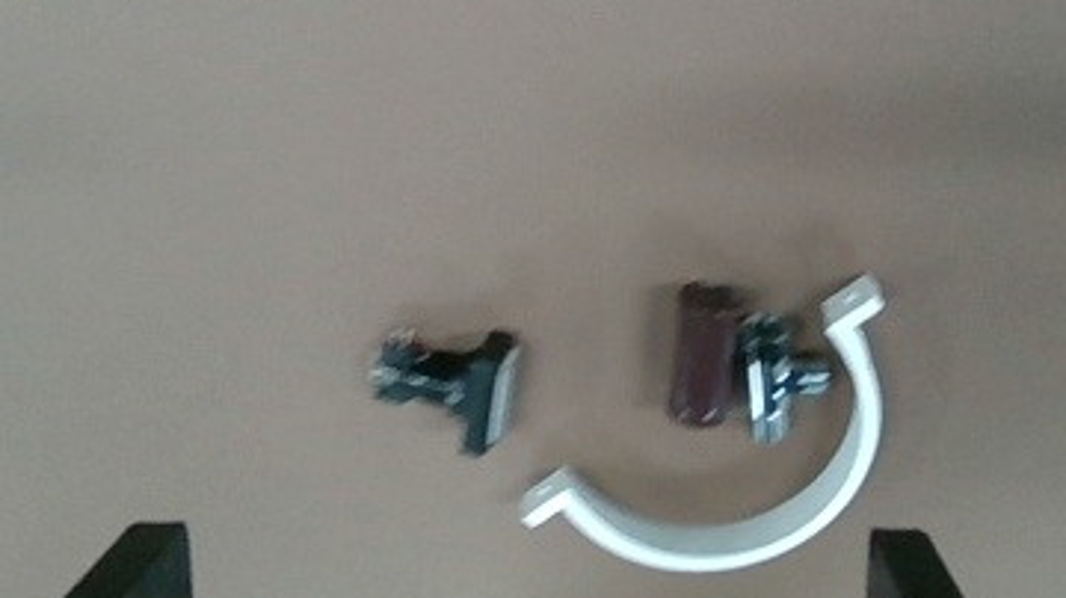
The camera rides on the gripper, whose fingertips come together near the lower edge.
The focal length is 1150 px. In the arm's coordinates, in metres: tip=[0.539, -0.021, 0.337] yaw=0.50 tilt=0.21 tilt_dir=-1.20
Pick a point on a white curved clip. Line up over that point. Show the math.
White curved clip: at (635, 537)
Spot straight below the gripper: (596, 68)
Error right in the picture ≈ 0.014 m
Error up in the picture ≈ -0.230 m
Picture right, in the arm's axes = (cos(yaw), sin(yaw)) = (cos(0.50), sin(0.50)) = (0.878, 0.479)
Picture up, in the arm's axes = (-sin(yaw), cos(yaw)) = (-0.479, 0.878)
Move = error right * picture right + error up * picture up = 0.014 * (0.878, 0.479) + (-0.230) * (-0.479, 0.878) = (0.122, -0.195) m
Target = tip + move = (0.539, -0.021) + (0.122, -0.195) = (0.661, -0.216) m
Length of the move = sqrt(0.122^2 + (-0.195)^2) = 0.230 m
Lined up to begin with (within 0.02 m)? 0.230 >= 0.02, so no
